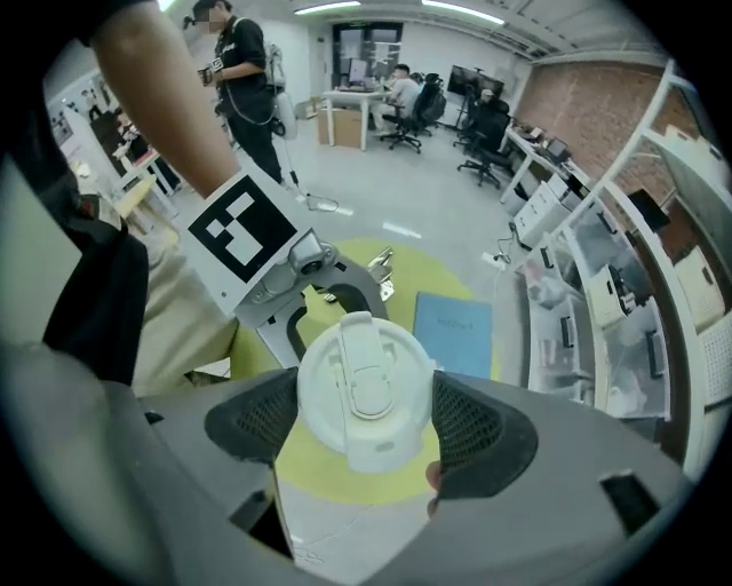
I'd like the distance from the camera to the lid located at (363,383). Give it in inches. Round it. Digits only. -> 4
what is distance of the surface at (455,189) to the camera
Give it in inches. Round it. Digits only. -> 70
From where this photo was taken, how far away is the surface at (406,430) (inches)? Round it. Digits only. -> 3
How much more distant from the viewpoint is the surface at (391,183) than the surface at (491,385) (inches)? Round it. Digits only. -> 66
how far away is the surface at (431,202) from the camera in this shot
Give it in inches. Round it. Digits only. -> 64
Report the depth value at the surface at (264,237). Give it in inches. Round it. Digits only. -> 4
i need the depth for the surface at (477,261)
Give it in inches. Round it. Digits only. -> 51
